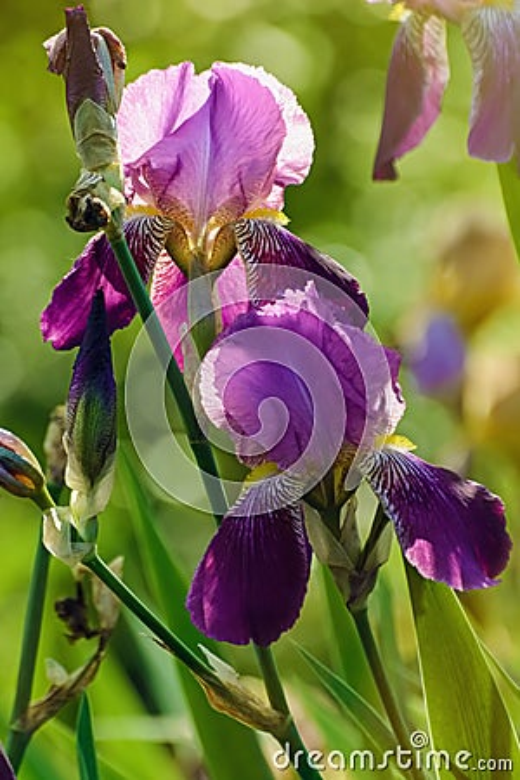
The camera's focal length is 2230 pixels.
The length of the pink iris flower at [188, 184] is what in mm? A rough figure will do.
Answer:
Approximately 121 mm
The length of the flower bud at [91, 420] is what in mm? A rough figure will do.
Answer:
Approximately 74 mm
Can you estimate how wide the flower bud at [91, 420] actually is in mm? A rough figure will do.
Answer:
Approximately 15 mm
How far off is the flower bud at [91, 420] from whoever took this picture in mm? A rough figure will do.
Answer:
Approximately 689 mm
